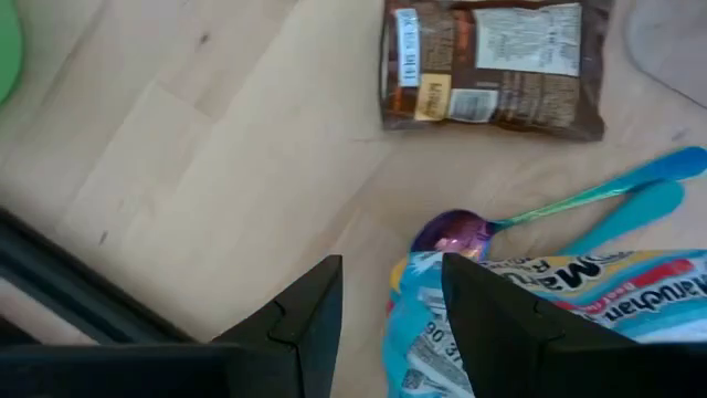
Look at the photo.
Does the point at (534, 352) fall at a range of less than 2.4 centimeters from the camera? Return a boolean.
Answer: false
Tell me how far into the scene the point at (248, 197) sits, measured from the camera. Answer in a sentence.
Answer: I'd estimate 18.7 centimeters.
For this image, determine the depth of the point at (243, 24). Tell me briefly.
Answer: About 18.5 centimeters.
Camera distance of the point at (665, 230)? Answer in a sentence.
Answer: The camera is 18.5 centimeters from the point at (665, 230).
